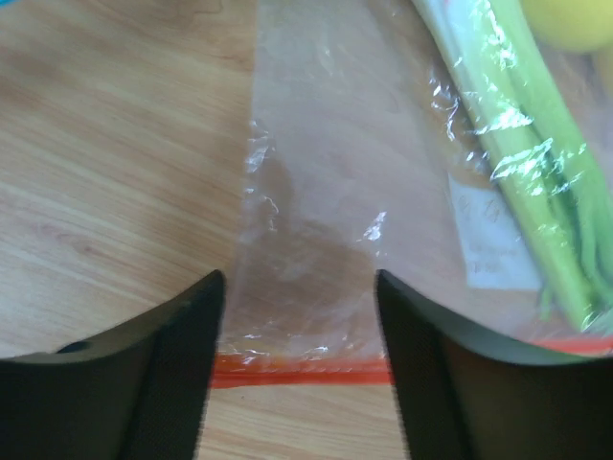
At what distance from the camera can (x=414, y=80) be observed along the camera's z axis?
17.6cm

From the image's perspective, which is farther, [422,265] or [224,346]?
[422,265]

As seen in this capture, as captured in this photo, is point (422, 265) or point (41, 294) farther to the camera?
point (422, 265)

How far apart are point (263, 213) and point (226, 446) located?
0.104m

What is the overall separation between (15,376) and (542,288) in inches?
9.81

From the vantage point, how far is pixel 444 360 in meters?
0.080

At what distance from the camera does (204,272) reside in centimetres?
15.2

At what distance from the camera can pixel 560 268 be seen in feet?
0.648

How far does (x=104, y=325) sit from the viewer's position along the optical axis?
0.141 m

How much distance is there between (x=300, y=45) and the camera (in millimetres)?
155

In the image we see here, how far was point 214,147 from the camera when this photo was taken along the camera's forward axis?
14.8 cm

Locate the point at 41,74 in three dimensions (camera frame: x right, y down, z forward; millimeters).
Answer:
(-90, -53, 126)

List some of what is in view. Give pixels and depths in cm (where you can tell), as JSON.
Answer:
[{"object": "yellow fruit", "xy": [575, 19]}, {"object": "zip-top bag", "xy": [326, 220], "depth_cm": 16.8}, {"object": "pale-green celery stalk", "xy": [532, 183], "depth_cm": 18.3}]

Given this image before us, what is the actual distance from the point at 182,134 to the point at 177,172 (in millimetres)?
15

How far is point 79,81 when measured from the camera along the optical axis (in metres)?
0.130

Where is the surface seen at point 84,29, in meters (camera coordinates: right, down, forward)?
(-0.077, -0.070, 0.129)

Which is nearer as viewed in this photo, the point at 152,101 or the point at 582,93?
the point at 152,101

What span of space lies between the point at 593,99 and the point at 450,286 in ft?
0.473
